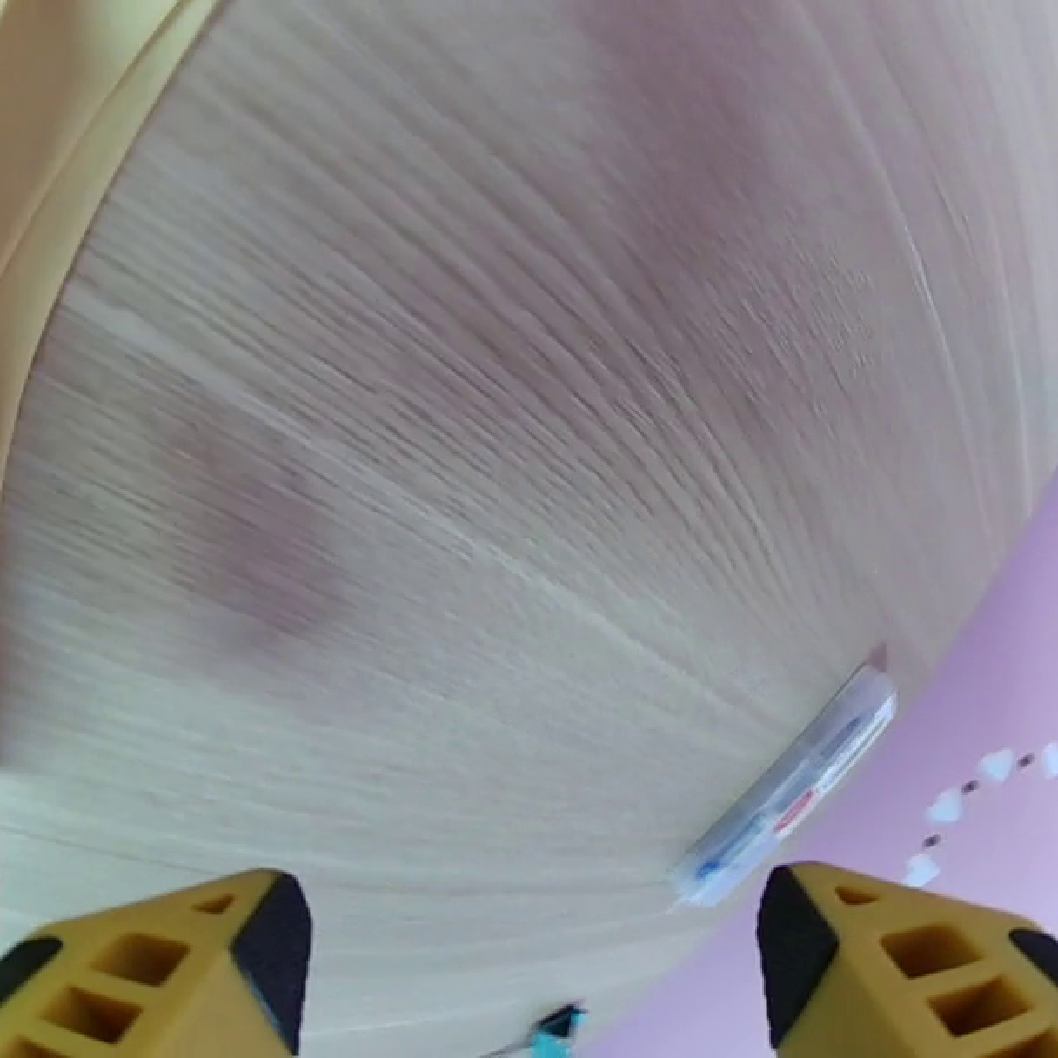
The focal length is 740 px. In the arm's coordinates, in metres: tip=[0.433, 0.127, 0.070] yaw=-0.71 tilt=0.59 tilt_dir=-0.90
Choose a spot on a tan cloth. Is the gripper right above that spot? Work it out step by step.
Tan cloth: at (20, 126)
Spot straight below the gripper: (362, 672)
Error right in the picture ≈ -0.036 m
Error up in the picture ≈ 0.101 m
Picture right, in the arm's axes = (cos(yaw), sin(yaw)) = (cos(-0.71), sin(-0.71)) = (0.758, -0.652)
Picture up, in the arm's axes = (-sin(yaw), cos(yaw)) = (0.652, 0.758)
Move = error right · picture right + error up · picture up = -0.036 · (0.758, -0.652) + 0.101 · (0.652, 0.758) = (0.039, 0.100) m
Goal = tip + move = (0.433, 0.127) + (0.039, 0.100) = (0.472, 0.227) m
Distance to move = √(0.039² + 0.100²) = 0.107 m
Lined up (within 0.02 m)? 0.107 ≥ 0.02, so no
